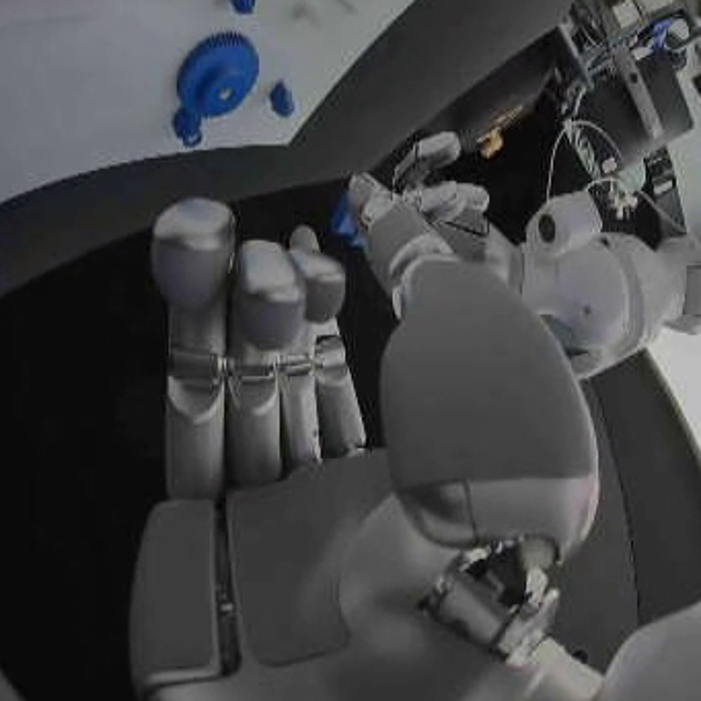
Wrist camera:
Give the depth of the surface at x=175, y=194 relative to the camera. Answer: approx. 248 millimetres
What distance separates the surface at x=459, y=19 from the camera? Answer: approx. 215 millimetres
How far from the camera would you say the surface at x=410, y=85 is? Answer: approx. 336 millimetres
Say how far the surface at x=410, y=85 is from the surface at x=459, y=19. Answer: approx. 128 millimetres
The surface at x=338, y=62 or the surface at x=264, y=204: which one is nearer the camera? Answer: the surface at x=338, y=62
